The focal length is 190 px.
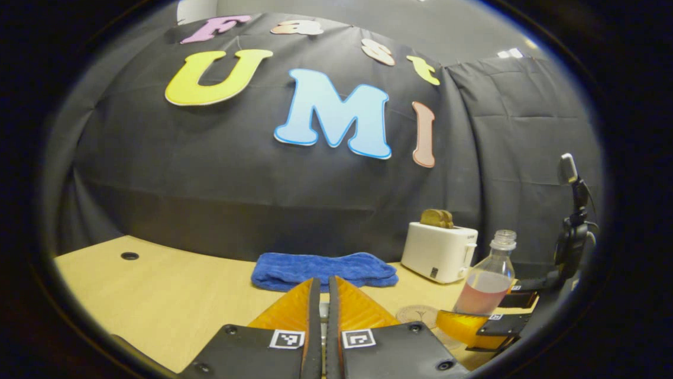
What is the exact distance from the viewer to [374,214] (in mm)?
599

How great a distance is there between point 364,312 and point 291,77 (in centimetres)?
70.7

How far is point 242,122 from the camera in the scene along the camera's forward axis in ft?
1.53

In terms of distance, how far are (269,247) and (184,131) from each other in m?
0.46

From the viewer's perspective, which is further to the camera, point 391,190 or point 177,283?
point 391,190

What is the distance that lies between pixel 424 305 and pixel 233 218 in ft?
1.71

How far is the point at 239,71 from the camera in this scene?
1.484 ft

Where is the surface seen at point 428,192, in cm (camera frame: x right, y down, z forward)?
(37.6, 1.2, 70.6)

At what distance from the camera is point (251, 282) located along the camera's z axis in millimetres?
340

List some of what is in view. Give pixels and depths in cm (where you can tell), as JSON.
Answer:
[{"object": "round coaster", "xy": [420, 314], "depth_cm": 24.9}, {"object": "bottle", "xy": [491, 273]}]

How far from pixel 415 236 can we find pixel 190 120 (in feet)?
2.61

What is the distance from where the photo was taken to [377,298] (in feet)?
1.11

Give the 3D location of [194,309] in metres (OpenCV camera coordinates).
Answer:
(-0.222, 0.216, 0.175)

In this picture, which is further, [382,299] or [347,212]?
[347,212]

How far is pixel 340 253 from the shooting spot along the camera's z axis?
1.821 feet

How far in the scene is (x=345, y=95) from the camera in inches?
23.40

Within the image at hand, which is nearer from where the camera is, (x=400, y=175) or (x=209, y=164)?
(x=209, y=164)

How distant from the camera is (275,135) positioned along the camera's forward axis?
0.49 m
